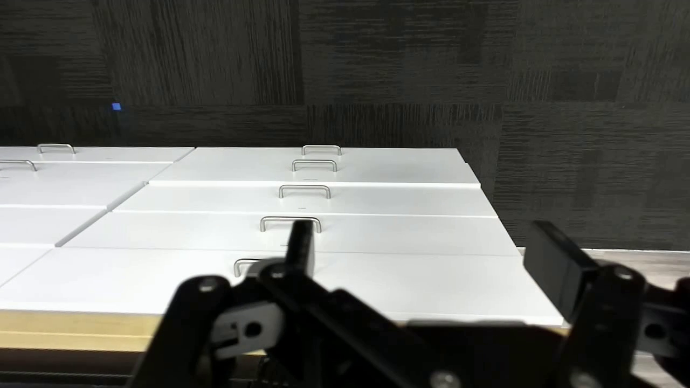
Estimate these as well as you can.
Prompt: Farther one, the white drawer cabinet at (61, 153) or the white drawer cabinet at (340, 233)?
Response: My answer is the white drawer cabinet at (61, 153).

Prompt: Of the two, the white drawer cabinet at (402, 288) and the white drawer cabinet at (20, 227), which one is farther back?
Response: Probably the white drawer cabinet at (20, 227).

